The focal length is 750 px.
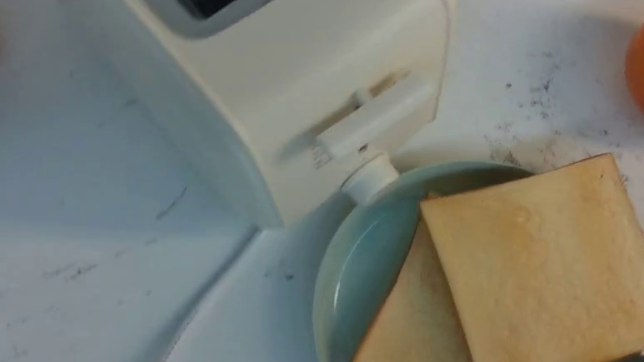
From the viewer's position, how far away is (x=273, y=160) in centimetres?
30.3

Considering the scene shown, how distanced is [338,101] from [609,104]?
9.66 inches

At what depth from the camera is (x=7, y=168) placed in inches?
17.52

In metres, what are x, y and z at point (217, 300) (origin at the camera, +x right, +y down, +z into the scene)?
(-0.058, 0.067, 0.425)

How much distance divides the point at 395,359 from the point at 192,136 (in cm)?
15.8

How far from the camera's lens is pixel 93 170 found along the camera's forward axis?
1.462 feet

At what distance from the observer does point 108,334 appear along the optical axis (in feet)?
1.37

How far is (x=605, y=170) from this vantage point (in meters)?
0.41

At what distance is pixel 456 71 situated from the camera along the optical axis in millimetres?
472

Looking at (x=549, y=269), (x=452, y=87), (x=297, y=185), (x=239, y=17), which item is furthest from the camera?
(x=452, y=87)

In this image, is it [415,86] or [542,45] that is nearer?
[415,86]

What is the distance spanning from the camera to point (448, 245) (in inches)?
15.64

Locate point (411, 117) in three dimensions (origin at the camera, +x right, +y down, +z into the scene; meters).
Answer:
(0.045, -0.032, 0.376)

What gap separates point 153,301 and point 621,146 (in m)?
0.30

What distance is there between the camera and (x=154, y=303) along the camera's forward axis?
0.42 m

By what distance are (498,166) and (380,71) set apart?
15.6 cm

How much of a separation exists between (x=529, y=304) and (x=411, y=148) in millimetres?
121

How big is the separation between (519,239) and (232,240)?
0.531ft

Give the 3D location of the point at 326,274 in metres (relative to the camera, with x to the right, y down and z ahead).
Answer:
(0.002, 0.051, 0.413)

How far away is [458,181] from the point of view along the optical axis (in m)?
0.44

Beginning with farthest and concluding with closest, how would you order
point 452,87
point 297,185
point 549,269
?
point 452,87
point 549,269
point 297,185

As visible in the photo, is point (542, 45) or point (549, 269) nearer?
point (549, 269)

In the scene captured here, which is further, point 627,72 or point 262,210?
point 627,72
